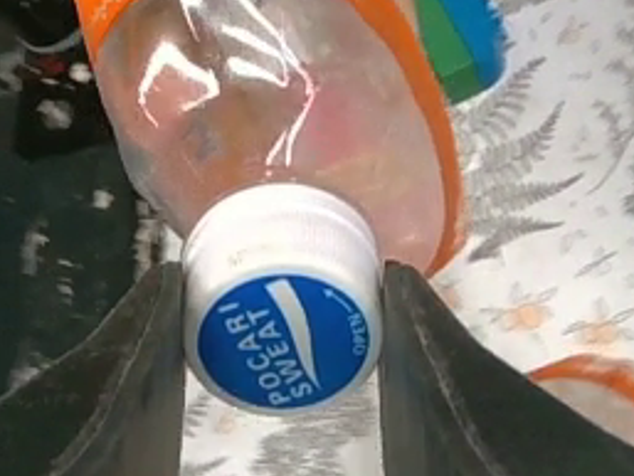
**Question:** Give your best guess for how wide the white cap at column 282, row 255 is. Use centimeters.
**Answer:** about 2.7 centimeters

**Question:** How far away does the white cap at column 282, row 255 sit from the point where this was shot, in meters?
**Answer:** about 0.134 meters

